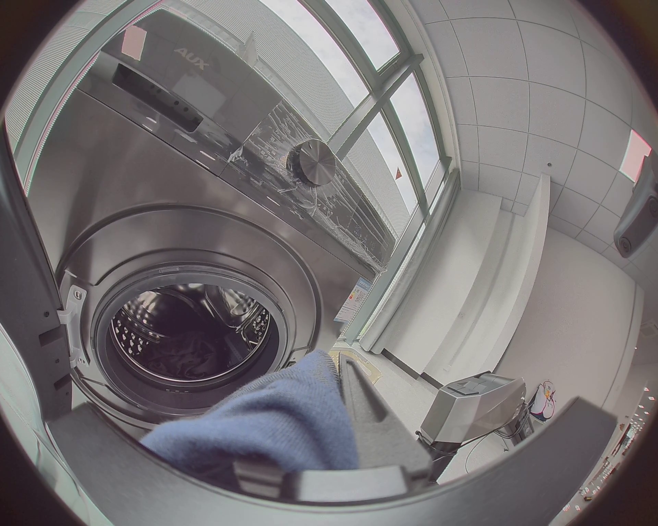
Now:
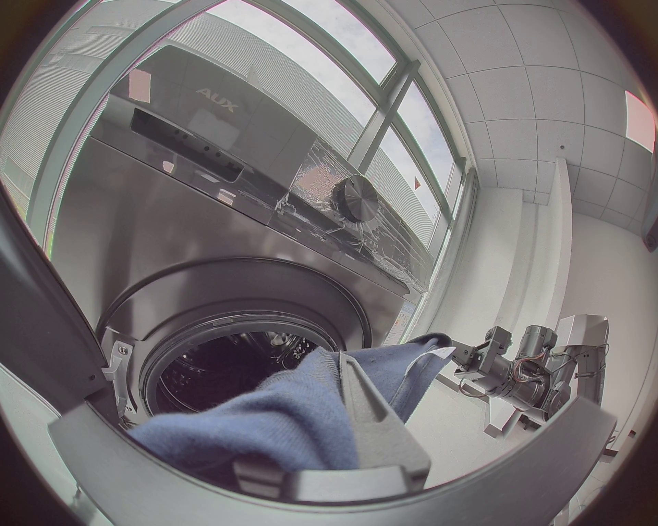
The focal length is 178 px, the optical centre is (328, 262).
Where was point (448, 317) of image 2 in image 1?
[412, 307]
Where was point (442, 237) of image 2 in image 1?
[416, 229]
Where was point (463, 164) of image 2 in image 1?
[448, 163]
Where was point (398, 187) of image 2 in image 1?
[380, 174]
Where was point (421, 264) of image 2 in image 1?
[381, 243]
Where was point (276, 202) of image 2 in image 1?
[229, 155]
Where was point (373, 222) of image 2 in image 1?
[328, 188]
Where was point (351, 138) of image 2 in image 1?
[340, 118]
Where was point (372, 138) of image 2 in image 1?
[359, 120]
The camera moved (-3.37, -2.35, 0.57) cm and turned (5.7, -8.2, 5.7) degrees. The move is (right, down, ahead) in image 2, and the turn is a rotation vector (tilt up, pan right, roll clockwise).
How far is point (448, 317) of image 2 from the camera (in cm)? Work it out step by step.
Same point in image 1: (412, 307)
Lens distortion: too large to triangulate
Estimated depth: about 192.0 cm
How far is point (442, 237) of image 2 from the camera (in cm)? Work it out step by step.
Same point in image 1: (416, 229)
Lens distortion: too large to triangulate
Estimated depth: about 186.8 cm
